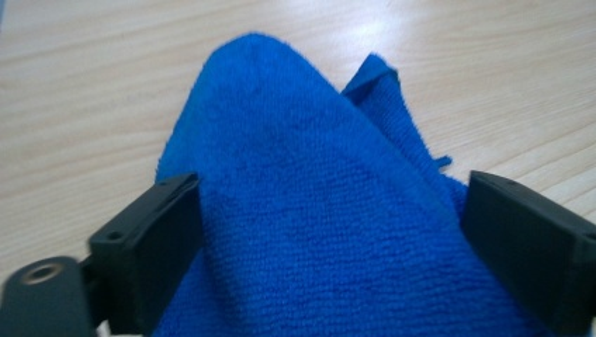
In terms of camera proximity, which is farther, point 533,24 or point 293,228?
point 533,24

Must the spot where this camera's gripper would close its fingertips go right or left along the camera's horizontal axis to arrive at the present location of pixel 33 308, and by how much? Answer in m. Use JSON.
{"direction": "left", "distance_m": 0.052}

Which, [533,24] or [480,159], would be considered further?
[533,24]

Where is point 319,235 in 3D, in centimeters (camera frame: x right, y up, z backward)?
(0.6, -1.9, -8.8)

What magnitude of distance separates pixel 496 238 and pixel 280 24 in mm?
205

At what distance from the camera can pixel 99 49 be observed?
0.216 metres

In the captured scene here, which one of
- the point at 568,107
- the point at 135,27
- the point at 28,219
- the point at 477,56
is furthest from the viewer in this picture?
the point at 135,27

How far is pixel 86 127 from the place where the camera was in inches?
6.96

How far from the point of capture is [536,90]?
18.7 centimetres

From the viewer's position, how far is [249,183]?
100mm

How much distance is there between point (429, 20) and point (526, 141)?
11.8cm

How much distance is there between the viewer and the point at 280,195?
0.314 feet

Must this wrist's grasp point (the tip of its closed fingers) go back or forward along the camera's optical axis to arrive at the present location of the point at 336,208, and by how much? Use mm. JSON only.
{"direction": "back", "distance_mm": 23}

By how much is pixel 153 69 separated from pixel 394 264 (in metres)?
0.196

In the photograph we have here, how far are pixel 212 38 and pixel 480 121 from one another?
185 millimetres

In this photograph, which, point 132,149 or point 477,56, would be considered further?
point 477,56

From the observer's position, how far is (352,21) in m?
0.229

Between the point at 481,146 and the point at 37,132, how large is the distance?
25.1cm

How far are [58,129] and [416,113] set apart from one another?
0.209 m

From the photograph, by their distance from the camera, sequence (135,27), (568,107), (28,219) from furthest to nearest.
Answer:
(135,27)
(568,107)
(28,219)

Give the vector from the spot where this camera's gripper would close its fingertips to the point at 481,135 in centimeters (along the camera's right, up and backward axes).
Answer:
(9.2, 2.6, -5.5)

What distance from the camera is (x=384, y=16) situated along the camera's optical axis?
23.2 cm

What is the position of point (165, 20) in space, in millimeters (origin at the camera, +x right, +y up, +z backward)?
(-103, 114, -233)

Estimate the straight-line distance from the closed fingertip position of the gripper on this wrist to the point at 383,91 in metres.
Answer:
0.075

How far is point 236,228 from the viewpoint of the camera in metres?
0.092

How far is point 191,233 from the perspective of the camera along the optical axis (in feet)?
0.280

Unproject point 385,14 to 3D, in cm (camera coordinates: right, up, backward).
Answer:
(6.7, 11.8, -23.3)
